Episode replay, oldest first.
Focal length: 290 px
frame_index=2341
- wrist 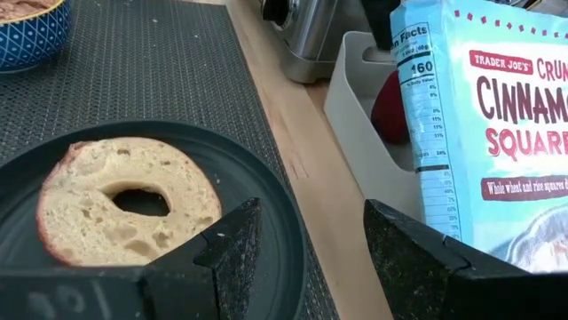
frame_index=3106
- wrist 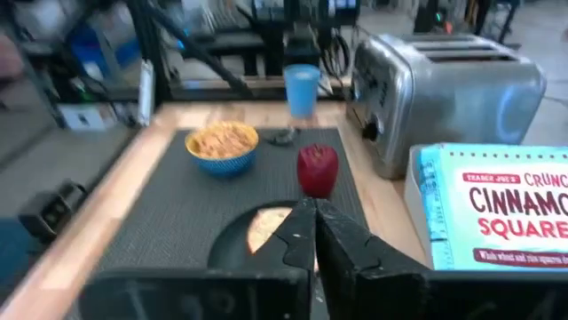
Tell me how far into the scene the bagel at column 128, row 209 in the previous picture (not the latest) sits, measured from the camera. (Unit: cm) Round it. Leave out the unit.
18
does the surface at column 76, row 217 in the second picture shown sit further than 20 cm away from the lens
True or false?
true
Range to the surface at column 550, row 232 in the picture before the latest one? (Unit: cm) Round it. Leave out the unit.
16
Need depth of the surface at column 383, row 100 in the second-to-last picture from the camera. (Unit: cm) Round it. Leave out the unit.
29
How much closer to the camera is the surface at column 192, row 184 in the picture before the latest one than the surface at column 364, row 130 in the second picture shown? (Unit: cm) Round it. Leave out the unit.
30
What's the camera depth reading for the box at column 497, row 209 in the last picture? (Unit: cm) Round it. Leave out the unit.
27
